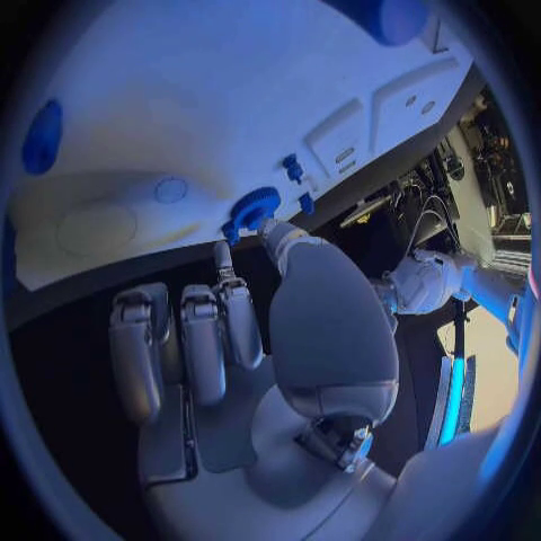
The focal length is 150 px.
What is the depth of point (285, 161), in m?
0.123
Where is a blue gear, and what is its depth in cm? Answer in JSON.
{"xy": [259, 203], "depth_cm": 15.4}
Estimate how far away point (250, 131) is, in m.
0.079
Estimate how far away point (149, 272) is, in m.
0.202
